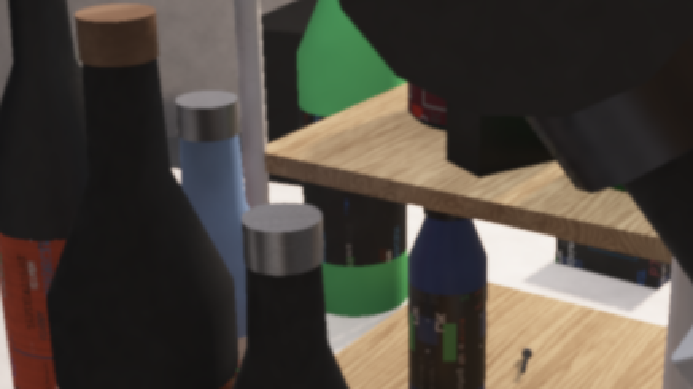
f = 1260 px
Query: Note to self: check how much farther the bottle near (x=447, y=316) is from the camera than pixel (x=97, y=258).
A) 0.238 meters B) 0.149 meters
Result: A)
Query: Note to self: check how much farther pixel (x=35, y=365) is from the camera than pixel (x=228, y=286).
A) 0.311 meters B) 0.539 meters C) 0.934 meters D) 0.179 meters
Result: D)
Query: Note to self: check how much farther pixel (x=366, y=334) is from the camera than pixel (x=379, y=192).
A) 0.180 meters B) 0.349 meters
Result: A)
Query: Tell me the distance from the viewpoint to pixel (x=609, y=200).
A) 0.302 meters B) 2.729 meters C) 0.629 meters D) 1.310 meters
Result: C)
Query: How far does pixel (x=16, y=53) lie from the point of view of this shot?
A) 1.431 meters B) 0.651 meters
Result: B)
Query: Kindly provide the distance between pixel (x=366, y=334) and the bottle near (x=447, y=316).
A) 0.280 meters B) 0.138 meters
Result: B)
